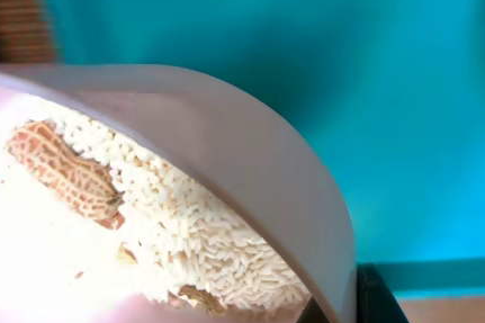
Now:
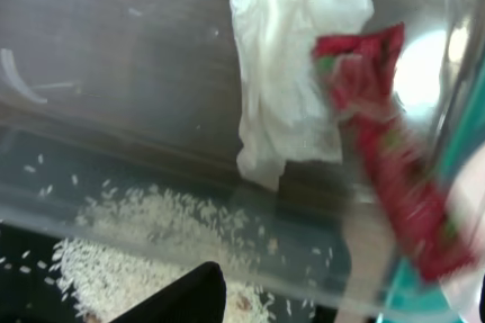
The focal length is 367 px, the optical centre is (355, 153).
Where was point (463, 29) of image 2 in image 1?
out of view
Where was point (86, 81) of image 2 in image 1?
out of view
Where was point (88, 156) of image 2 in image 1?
out of view
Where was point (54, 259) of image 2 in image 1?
out of view
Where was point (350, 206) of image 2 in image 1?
out of view
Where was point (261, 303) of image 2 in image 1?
out of view
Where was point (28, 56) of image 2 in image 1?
out of view
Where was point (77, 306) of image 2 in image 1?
out of view
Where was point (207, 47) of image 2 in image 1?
out of view
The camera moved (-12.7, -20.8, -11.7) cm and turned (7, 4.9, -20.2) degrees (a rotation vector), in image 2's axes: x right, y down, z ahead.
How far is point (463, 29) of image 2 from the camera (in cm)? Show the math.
Same point in image 1: out of view, so can't triangulate
Depth by eye ≈ 22.3 cm
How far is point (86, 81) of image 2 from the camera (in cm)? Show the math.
Same point in image 1: out of view, so can't triangulate
Depth by eye ≈ 23.5 cm
